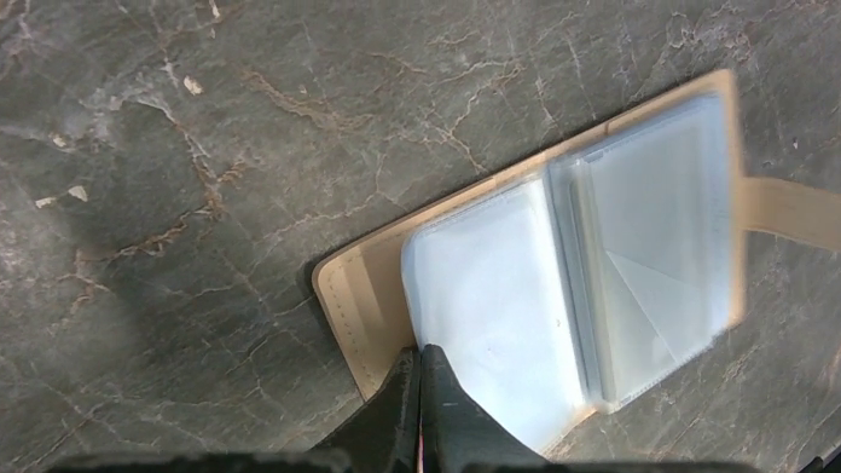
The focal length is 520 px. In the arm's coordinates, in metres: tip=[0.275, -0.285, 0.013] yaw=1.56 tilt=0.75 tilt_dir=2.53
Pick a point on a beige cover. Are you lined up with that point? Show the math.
Beige cover: at (816, 217)
Where the gripper would land if lowered straight down: (412, 350)
Offset right in the picture ≈ 0.146 m
Offset up in the picture ≈ 0.034 m
Picture right, in the arm's axes = (cos(yaw), sin(yaw)) = (cos(1.56), sin(1.56)) = (0.011, 1.000)
Picture up, in the arm's axes = (-sin(yaw), cos(yaw)) = (-1.000, 0.011)
Move = offset right × picture right + offset up × picture up = 0.146 × (0.011, 1.000) + 0.034 × (-1.000, 0.011) = (-0.032, 0.146) m
Target = tip + move = (0.275, -0.285) + (-0.032, 0.146) = (0.243, -0.139) m
Length of the move = √((-0.032)² + 0.146²) = 0.149 m
Lined up (within 0.02 m)? 0.149 ≥ 0.02, so no
